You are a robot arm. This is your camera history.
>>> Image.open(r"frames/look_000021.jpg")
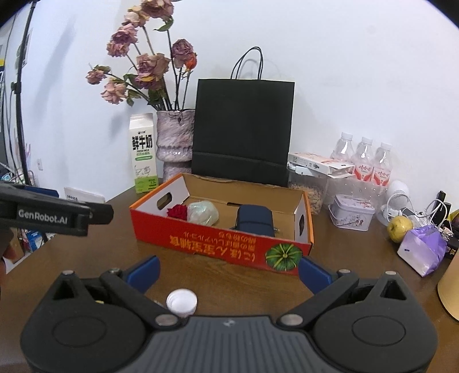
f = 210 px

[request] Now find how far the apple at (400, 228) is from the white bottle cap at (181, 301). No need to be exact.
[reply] 501 millimetres.
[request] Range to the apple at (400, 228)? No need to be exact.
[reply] 393 millimetres.
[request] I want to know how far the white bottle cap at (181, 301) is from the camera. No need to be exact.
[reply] 262 millimetres.
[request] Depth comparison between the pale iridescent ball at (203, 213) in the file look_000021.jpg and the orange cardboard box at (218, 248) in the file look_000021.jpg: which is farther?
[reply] The pale iridescent ball.
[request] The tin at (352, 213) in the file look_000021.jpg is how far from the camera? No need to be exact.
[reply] 464 millimetres.
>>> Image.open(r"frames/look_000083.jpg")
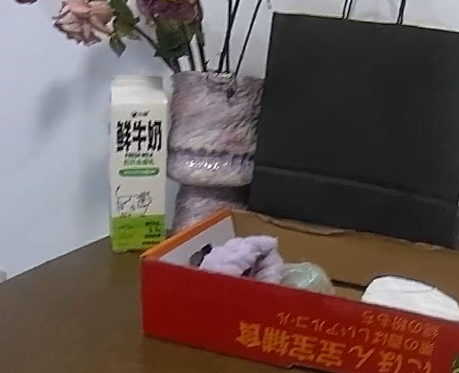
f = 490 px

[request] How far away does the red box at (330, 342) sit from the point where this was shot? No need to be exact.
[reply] 347 millimetres.
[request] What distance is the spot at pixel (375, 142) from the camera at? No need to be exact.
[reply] 556 millimetres.
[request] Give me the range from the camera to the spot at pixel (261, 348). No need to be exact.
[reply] 368 millimetres.
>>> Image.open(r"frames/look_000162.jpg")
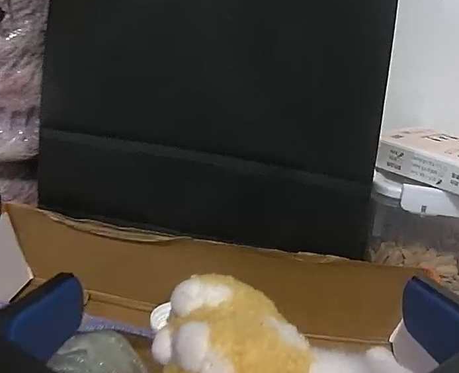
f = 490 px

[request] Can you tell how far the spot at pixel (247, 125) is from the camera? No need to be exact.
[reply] 330 millimetres.
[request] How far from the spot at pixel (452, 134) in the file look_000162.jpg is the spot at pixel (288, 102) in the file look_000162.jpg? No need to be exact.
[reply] 191 millimetres.
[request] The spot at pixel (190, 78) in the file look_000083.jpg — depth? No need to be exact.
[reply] 613 millimetres.
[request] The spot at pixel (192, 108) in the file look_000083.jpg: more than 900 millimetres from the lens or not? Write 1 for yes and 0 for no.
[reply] 0
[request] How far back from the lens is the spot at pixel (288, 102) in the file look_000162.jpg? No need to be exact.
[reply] 317 millimetres.
